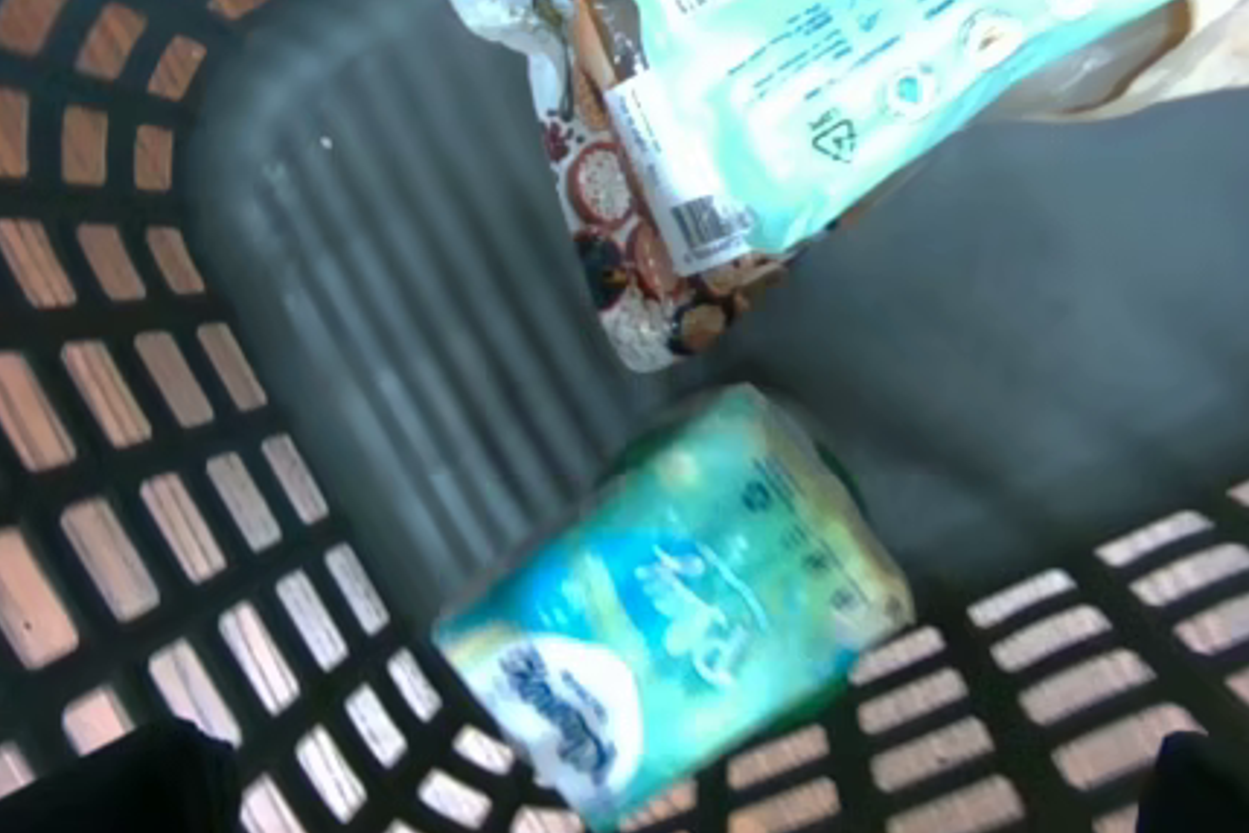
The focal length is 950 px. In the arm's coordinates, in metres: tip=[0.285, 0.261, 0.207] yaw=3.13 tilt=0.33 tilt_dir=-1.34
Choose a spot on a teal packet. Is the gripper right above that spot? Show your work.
Teal packet: at (688, 616)
Going straight down, the gripper lands at: (702, 586)
Gap right in the image ~ -0.003 m
Gap up in the image ~ -0.005 m
Image right, in the arm's axes = (cos(yaw), sin(yaw)) = (cos(3.13), sin(3.13)) = (-1.000, 0.012)
Image up, in the arm's axes = (-sin(yaw), cos(yaw)) = (-0.012, -1.000)
Move = gap right * image right + gap up * image up = -0.003 * (-1.000, 0.012) + (-0.005) * (-0.012, -1.000) = (0.003, 0.005) m
Goal = tip + move = (0.285, 0.261) + (0.003, 0.005) = (0.288, 0.266) m
Distance to move = sqrt(0.003**2 + 0.005**2) = 0.006 m
Lined up (within 0.02 m)? 0.006 < 0.02, so yes
